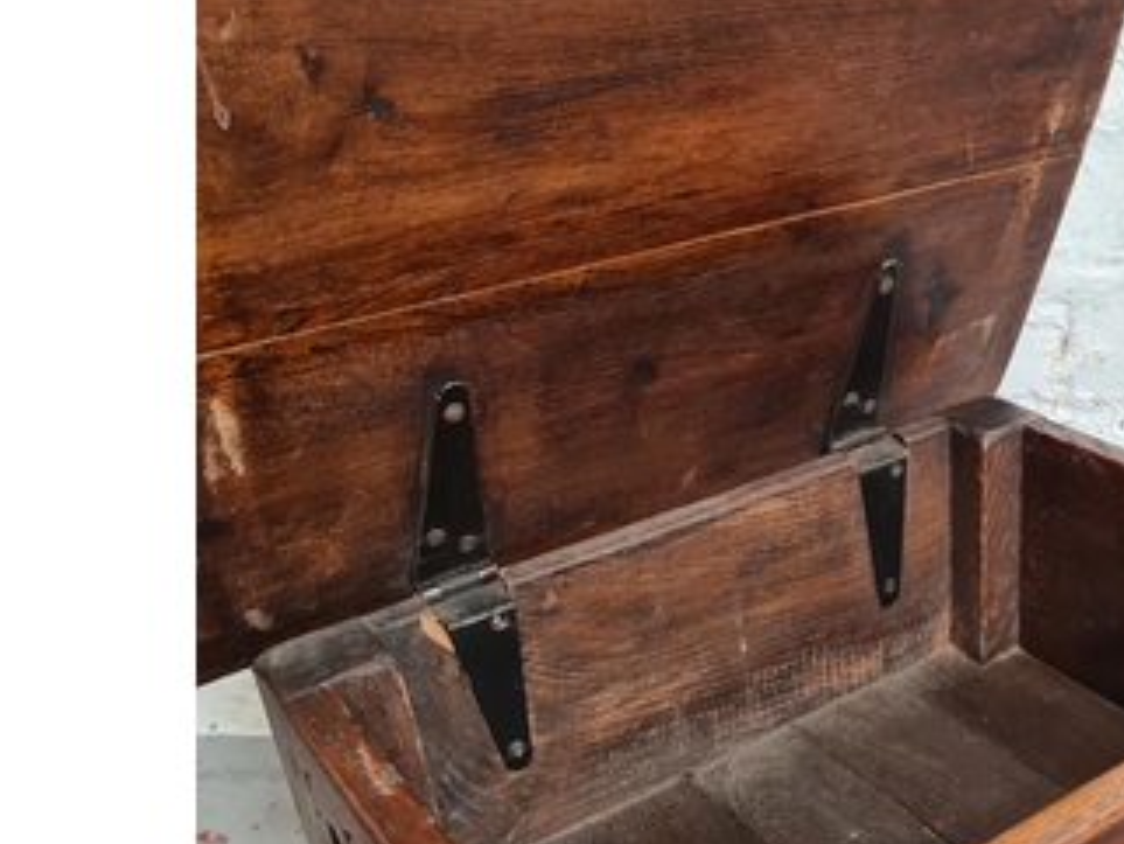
Between the wooden interior base @ <814, 824> and the hinged wooden lid @ <625, 138>, the distance is 0.408 metres.
Measured across, the black metal hinge @ <470, 576> comes to 0.041 metres.
Comparing the hinged wooden lid @ <625, 138> and the wooden interior base @ <814, 824>, the smaller distance from the camera belongs to the hinged wooden lid.
